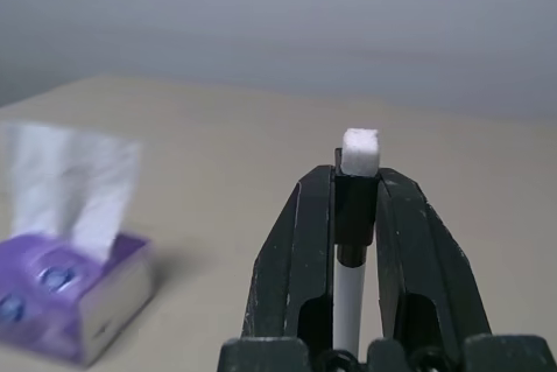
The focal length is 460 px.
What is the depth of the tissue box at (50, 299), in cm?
34.9
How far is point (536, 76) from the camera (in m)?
1.280
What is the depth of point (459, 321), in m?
0.076
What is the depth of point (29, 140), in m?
0.368
